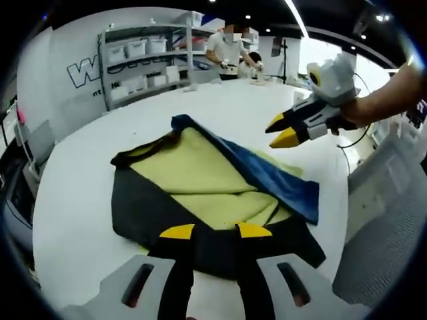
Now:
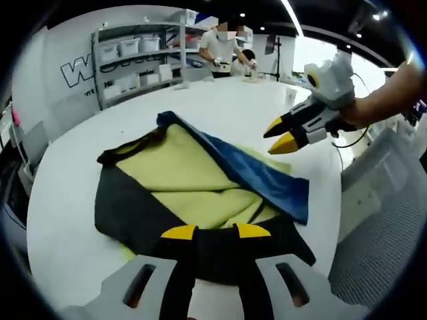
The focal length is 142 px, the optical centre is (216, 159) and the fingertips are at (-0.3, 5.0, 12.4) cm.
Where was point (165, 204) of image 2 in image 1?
[186, 206]
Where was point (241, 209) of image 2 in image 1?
[257, 211]
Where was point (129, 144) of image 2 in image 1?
[143, 146]
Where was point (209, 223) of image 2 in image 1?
[227, 225]
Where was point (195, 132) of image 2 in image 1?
[211, 136]
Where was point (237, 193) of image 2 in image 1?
[255, 195]
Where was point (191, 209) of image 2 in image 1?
[212, 211]
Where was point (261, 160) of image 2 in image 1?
[275, 164]
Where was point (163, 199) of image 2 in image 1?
[183, 201]
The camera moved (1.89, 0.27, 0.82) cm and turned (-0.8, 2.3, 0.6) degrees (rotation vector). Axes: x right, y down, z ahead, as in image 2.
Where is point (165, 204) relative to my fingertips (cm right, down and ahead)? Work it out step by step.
Same point in image 1: (186, 206)
Lens distortion: too large to triangulate
Depth ≈ 17.4 cm
Right of the camera ≈ -6.7 cm
Down from the camera ≈ 6.0 cm
From the fingertips = (right, down, depth) − fingertips = (-6.7, 6.0, 17.4) − (-0.3, 5.0, 12.4) = (-6.4, 1.0, 5.0) cm
Between the fingers? no
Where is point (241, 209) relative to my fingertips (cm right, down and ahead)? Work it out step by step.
Same point in image 1: (257, 211)
Lens distortion: too large to triangulate
Depth ≈ 17.0 cm
Right of the camera ≈ 3.2 cm
Down from the camera ≈ 6.4 cm
From the fingertips = (right, down, depth) − fingertips = (3.2, 6.4, 17.0) − (-0.3, 5.0, 12.4) = (3.5, 1.4, 4.6) cm
Between the fingers? no
